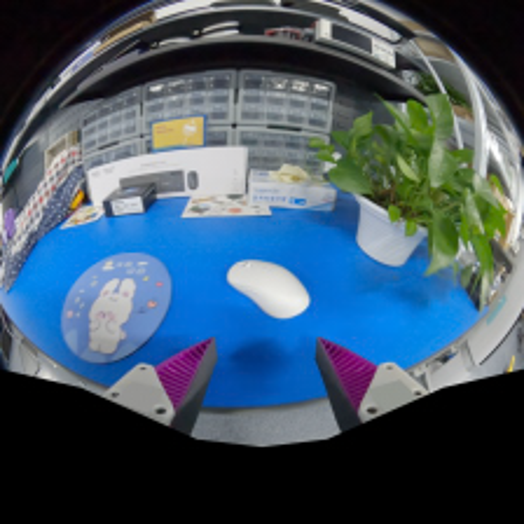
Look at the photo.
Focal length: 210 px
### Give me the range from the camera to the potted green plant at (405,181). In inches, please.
I'd estimate 9.7 inches.

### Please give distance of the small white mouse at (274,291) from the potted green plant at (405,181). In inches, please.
About 10.6 inches apart.

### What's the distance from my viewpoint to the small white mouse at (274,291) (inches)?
The small white mouse at (274,291) sits about 9.8 inches away.

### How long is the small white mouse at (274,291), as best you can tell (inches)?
My estimate is 4.3 inches.

